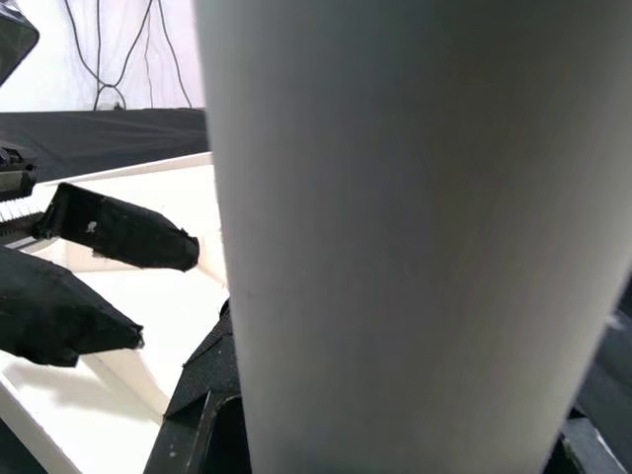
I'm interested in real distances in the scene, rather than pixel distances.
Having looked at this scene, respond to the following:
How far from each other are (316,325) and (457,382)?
19mm

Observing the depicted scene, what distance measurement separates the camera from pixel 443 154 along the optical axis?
38 mm

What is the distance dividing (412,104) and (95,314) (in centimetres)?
13.2

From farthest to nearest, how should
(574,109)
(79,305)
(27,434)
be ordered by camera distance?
(27,434), (79,305), (574,109)

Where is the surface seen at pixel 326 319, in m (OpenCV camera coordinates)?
(0.001, 0.010, 0.048)

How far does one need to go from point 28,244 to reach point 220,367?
0.515ft

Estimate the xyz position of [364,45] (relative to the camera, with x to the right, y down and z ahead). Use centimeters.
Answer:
(0.4, -1.7, 3.6)

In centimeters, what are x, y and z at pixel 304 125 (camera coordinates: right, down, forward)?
(-0.1, -1.1, 4.1)

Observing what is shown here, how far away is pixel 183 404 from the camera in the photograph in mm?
64

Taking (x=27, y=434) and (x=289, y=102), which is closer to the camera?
(x=289, y=102)

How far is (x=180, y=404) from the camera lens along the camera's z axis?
0.212 ft

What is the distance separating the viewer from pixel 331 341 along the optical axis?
50mm

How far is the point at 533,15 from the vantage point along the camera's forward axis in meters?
0.03

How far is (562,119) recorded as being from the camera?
37mm

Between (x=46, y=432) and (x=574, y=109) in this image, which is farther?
(x=46, y=432)

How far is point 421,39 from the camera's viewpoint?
3.5cm

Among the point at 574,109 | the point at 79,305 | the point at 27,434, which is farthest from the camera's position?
the point at 27,434

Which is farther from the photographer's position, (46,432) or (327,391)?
(46,432)

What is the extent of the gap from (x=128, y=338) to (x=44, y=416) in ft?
0.36

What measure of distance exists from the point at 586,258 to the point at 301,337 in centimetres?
3.4

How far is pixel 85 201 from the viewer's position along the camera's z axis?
0.611 feet

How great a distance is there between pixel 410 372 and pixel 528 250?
0.066 feet

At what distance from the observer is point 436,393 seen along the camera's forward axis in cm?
5.1
